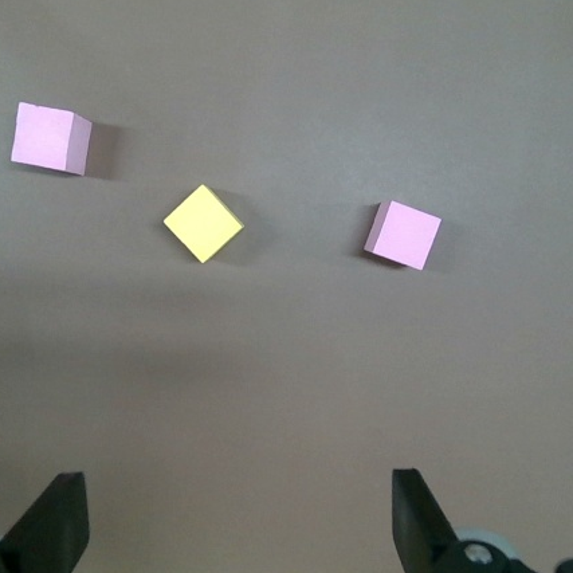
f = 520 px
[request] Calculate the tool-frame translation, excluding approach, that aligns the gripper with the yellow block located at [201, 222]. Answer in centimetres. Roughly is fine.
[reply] 6 centimetres left, 8 centimetres up
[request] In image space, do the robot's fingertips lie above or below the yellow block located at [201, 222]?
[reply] below
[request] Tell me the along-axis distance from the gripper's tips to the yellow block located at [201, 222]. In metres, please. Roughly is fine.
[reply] approximately 0.41 metres
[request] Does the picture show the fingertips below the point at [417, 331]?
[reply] yes
